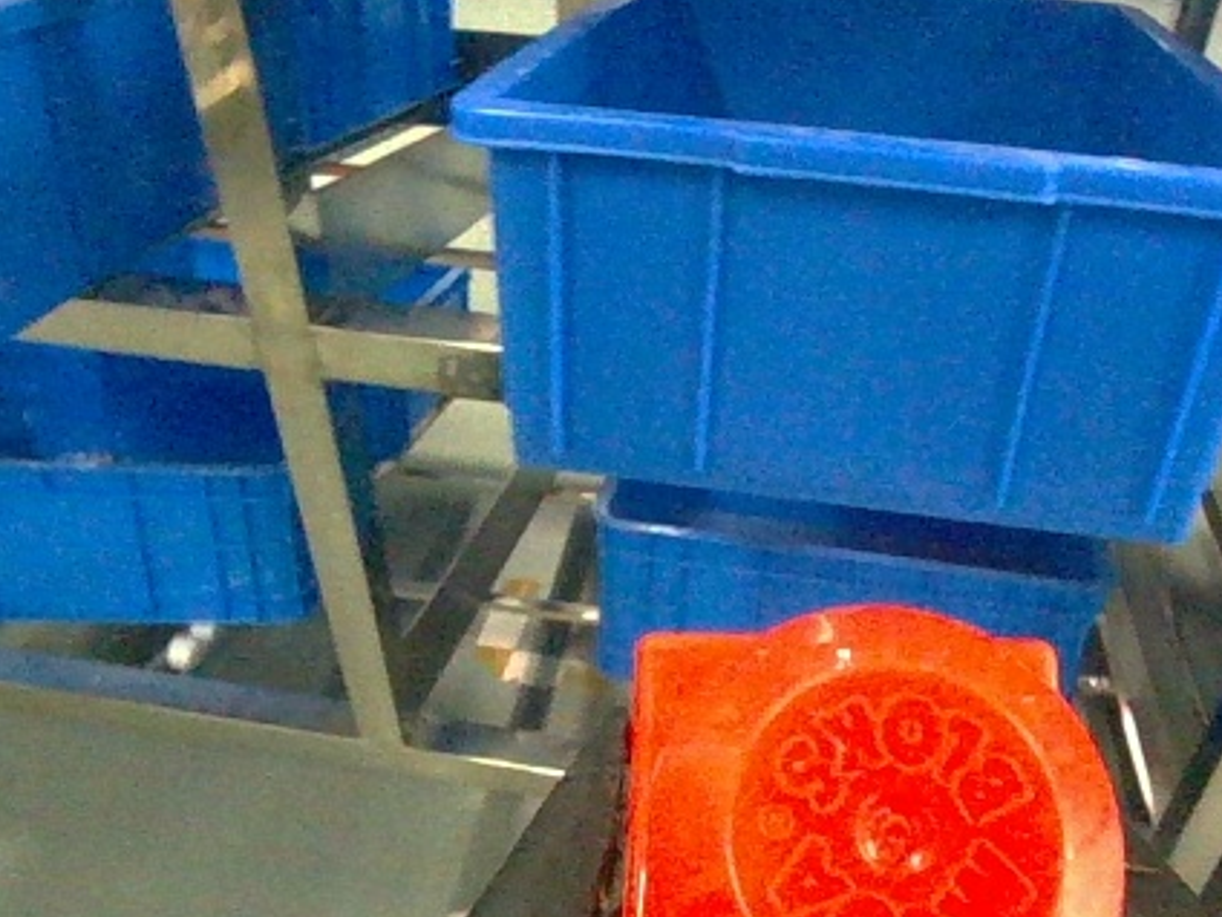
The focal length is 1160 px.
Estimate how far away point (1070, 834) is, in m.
0.069
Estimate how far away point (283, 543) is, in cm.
102.2
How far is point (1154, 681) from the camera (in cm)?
107.3
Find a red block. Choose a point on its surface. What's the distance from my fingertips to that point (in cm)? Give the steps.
Where the fingertips would meet: pixel (810, 749), depth ≈ 10.1 cm
Red block: pixel (868, 863), depth ≈ 7.1 cm
Ahead = object depth - fingertip depth = 7.1 - 10.1 = -3.0 cm
Right of the fingertips ≈ 0.1 cm
Down from the fingertips ≈ 0.0 cm
Distance = √(ahead² + right² + down²) = √((-3.0)² + 0.1² + 0.0²) = 3.0 cm
